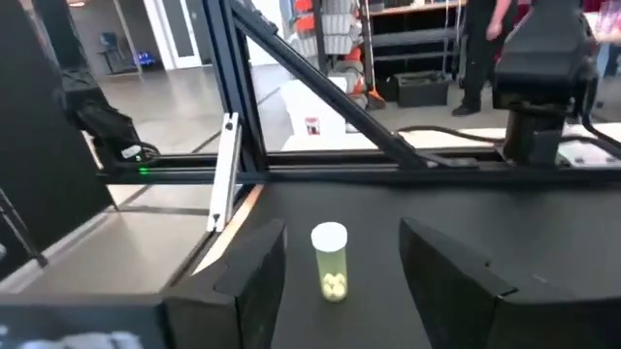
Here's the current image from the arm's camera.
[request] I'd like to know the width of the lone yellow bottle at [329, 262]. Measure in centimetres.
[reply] ~2.2 centimetres
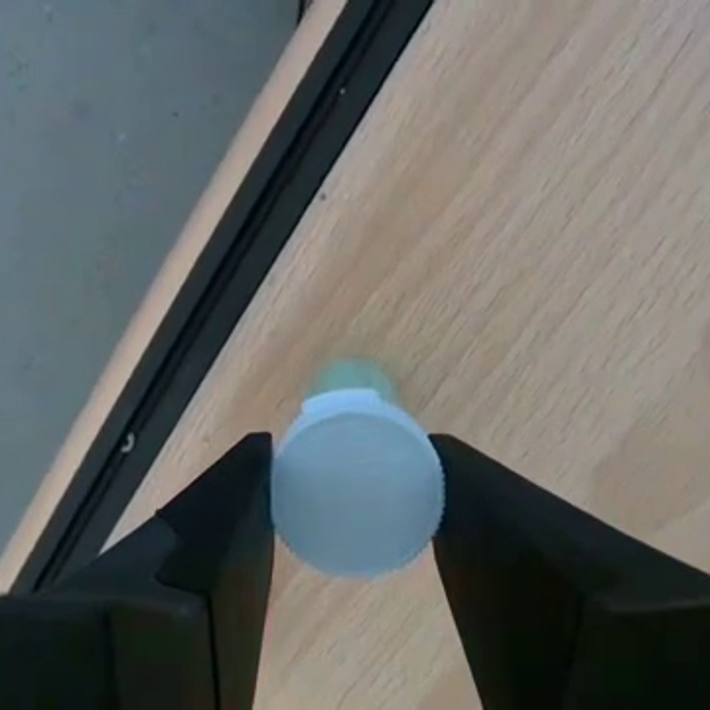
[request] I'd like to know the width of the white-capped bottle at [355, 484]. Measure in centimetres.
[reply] ~2.6 centimetres
